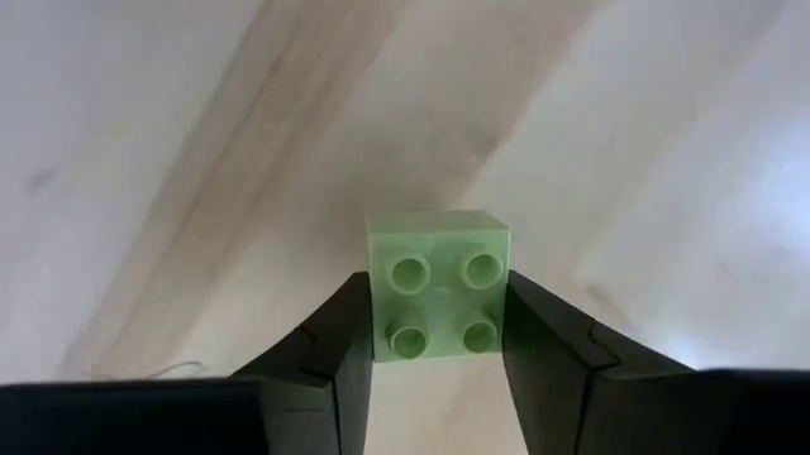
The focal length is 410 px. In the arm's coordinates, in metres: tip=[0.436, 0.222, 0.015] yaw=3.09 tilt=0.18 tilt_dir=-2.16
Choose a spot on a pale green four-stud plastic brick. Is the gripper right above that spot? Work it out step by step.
Pale green four-stud plastic brick: pixel (437, 250)
Going straight down, the gripper lands at: (443, 296)
Error right in the picture ≈ -0.005 m
Error up in the picture ≈ 0.017 m
Picture right, in the arm's axes = (cos(yaw), sin(yaw)) = (cos(3.09), sin(3.09)) = (-0.999, 0.052)
Picture up, in the arm's axes = (-sin(yaw), cos(yaw)) = (-0.052, -0.999)
Move = error right × picture right + error up × picture up = -0.005 × (-0.999, 0.052) + 0.017 × (-0.052, -0.999) = (0.004, -0.017) m
New position = tip + move = (0.436, 0.222) + (0.004, -0.017) = (0.440, 0.205) m
Length of the move = √(0.004² + (-0.017)²) = 0.017 m
Lined up (within 0.02 m)? 0.017 < 0.02, so yes
